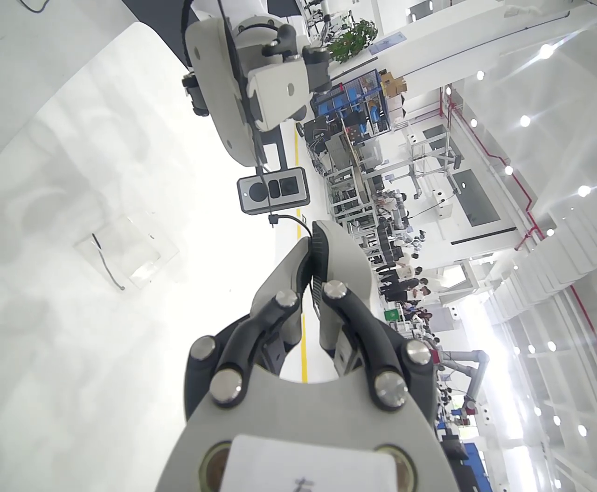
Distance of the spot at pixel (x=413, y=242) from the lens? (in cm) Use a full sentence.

The camera sees the spot at pixel (x=413, y=242) at a depth of 465.0 centimeters.

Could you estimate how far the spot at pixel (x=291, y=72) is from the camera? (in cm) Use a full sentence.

From the viewpoint of this photo, the spot at pixel (x=291, y=72) is 10.1 centimeters away.

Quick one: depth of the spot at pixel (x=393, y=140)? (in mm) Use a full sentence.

The range from the camera to the spot at pixel (x=393, y=140) is 5998 millimeters.

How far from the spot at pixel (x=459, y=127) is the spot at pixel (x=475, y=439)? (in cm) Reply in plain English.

Straight-line distance, the spot at pixel (x=475, y=439) to the spot at pixel (x=459, y=127): 792.8 centimeters.

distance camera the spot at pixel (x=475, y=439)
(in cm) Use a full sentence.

The estimated depth of the spot at pixel (x=475, y=439) from the camera is 448.3 centimeters.

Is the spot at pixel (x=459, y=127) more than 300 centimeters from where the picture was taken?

Yes.

